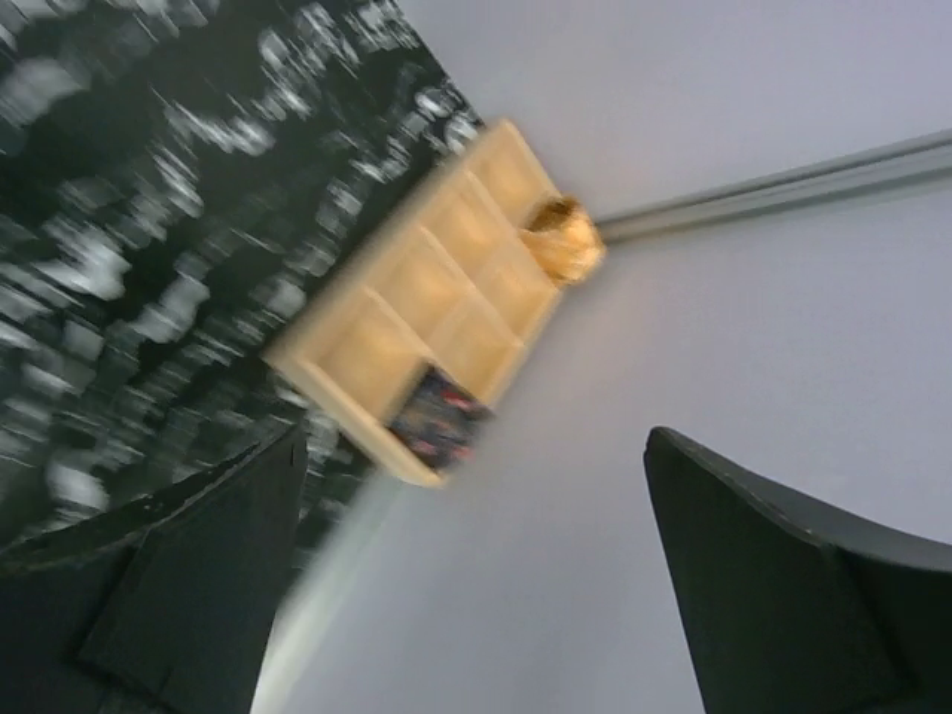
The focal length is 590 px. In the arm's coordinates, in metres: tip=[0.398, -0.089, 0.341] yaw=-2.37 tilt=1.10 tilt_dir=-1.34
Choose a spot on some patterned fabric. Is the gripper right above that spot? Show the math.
Patterned fabric: at (203, 152)
Where the gripper would land: (124, 396)
Gap right in the picture ~ 0.049 m
Gap up in the picture ~ 0.173 m
Picture right, in the arm's axes = (cos(yaw), sin(yaw)) = (cos(-2.37), sin(-2.37)) = (-0.717, -0.697)
Picture up, in the arm's axes = (-sin(yaw), cos(yaw)) = (0.697, -0.717)
Move = gap right * picture right + gap up * picture up = 0.049 * (-0.717, -0.697) + 0.173 * (0.697, -0.717) = (0.085, -0.158) m
Target = tip + move = (0.398, -0.089) + (0.085, -0.158) = (0.483, -0.247) m
Distance to move = sqrt(0.085**2 + (-0.158)**2) = 0.179 m
Lined up (within 0.02 m)? 0.179 >= 0.02, so no
